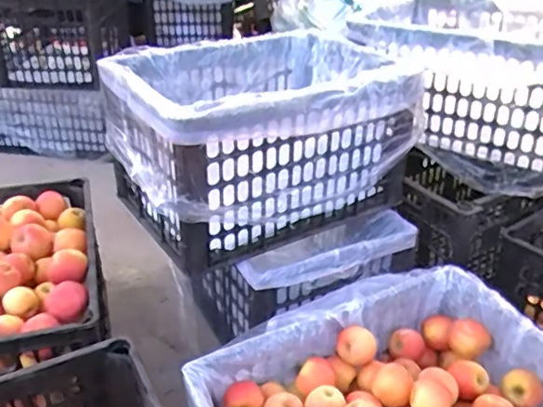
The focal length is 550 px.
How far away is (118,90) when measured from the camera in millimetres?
888

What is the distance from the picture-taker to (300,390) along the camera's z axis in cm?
78.0

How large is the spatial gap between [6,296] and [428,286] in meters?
0.683

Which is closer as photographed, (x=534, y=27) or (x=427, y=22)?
(x=534, y=27)

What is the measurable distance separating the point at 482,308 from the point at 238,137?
46.3cm

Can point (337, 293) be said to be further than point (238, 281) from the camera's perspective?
No

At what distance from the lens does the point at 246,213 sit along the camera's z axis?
2.932ft

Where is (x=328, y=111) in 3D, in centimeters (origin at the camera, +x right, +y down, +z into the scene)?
(9.0, -14.6, 87.8)

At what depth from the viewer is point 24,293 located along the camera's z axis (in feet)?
2.897

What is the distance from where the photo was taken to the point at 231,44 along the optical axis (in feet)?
3.607

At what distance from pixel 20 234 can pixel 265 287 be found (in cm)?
46.9

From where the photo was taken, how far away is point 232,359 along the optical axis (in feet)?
2.464

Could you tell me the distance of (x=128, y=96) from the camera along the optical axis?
85.2 centimetres

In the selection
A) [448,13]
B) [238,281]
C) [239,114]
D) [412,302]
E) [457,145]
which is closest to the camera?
[239,114]

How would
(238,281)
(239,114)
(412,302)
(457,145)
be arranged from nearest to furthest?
(239,114) → (412,302) → (238,281) → (457,145)

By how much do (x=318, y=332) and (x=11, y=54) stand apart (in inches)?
57.62

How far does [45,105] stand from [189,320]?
1.013 meters

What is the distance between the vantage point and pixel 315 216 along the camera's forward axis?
998mm

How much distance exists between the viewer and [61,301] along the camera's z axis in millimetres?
855

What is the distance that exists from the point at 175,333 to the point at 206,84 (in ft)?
1.769

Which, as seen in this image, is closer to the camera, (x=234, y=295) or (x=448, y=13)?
(x=234, y=295)

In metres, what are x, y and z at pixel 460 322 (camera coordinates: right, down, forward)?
(0.302, 0.190, 0.877)

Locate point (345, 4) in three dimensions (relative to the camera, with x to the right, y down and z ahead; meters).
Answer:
(0.244, -0.655, 1.809)
